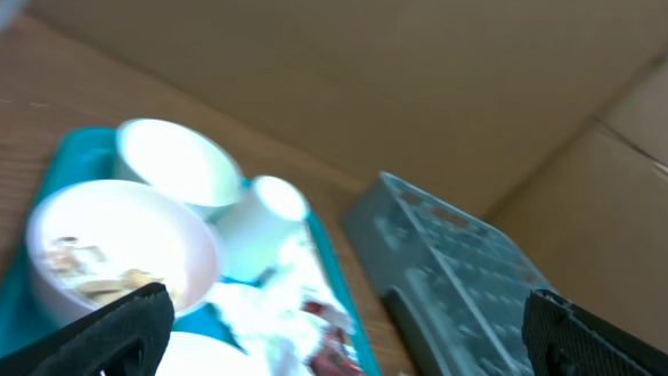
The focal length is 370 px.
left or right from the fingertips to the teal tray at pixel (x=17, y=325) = Left.
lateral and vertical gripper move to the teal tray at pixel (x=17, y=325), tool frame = Left: 186 mm, then down: 97 mm.
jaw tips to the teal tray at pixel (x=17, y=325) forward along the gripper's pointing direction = 77 mm.
